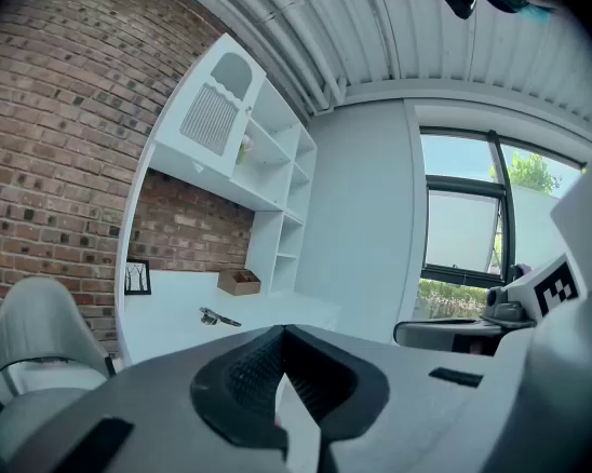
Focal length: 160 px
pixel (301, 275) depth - 126.4 cm
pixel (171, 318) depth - 38.6 cm
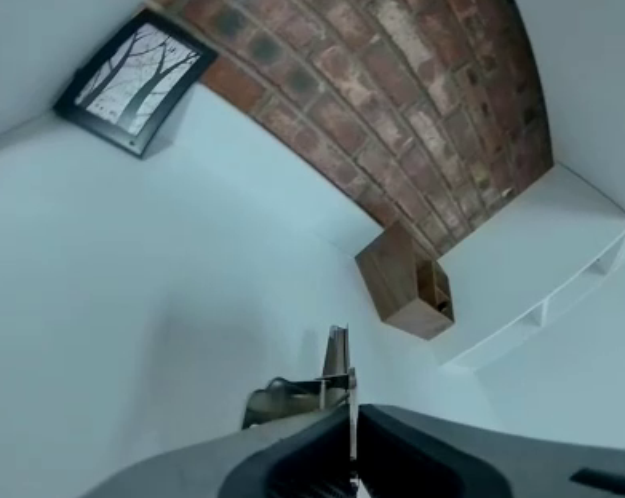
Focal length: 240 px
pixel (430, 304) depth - 40.6 cm
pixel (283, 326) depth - 21.9 cm
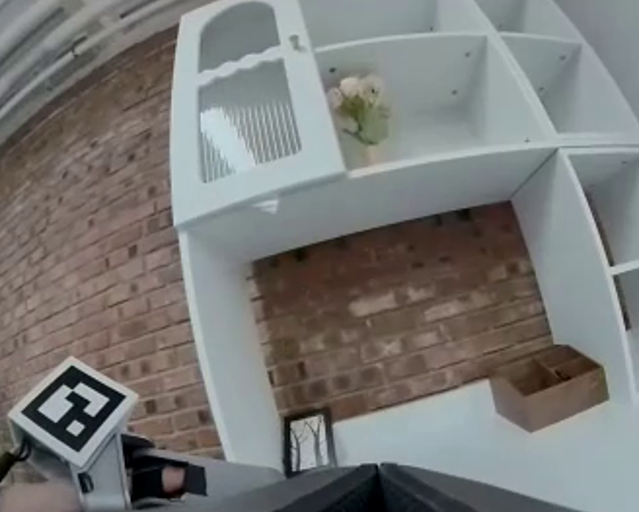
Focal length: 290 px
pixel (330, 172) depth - 47.6 cm
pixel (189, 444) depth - 71.4 cm
